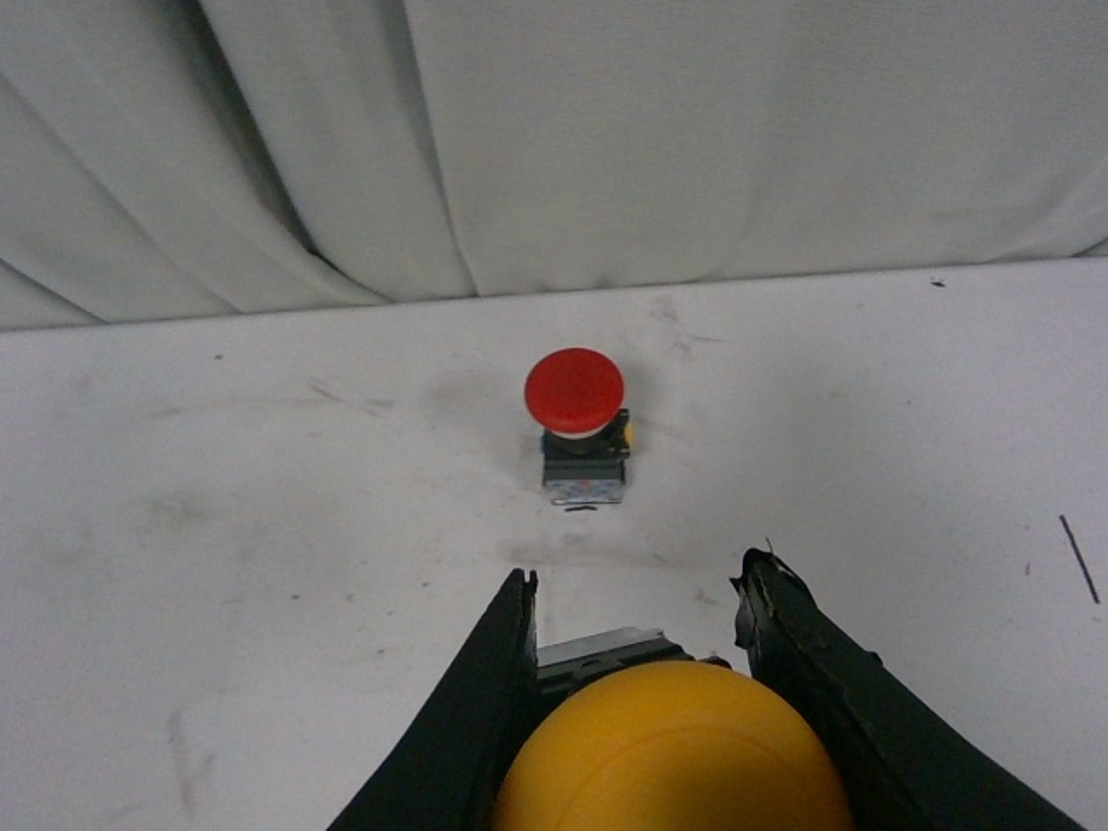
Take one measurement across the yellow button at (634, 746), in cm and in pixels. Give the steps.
True size ≈ 3.1 cm
Opposite edges: (523, 746), (821, 746)
Size in the image = 821 - 523 = 298 px
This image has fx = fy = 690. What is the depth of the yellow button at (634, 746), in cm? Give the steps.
Depth = focal length · true size / size in the image = 690 · 3.1 / 298 = 7.2 cm
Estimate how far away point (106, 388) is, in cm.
38.6
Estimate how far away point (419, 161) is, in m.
0.287
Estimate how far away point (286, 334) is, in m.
0.391
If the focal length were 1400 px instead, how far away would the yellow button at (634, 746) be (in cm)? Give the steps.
Depth = focal length · true size / size in the image = 1400 · 3.1 / 298 = 14.6 cm
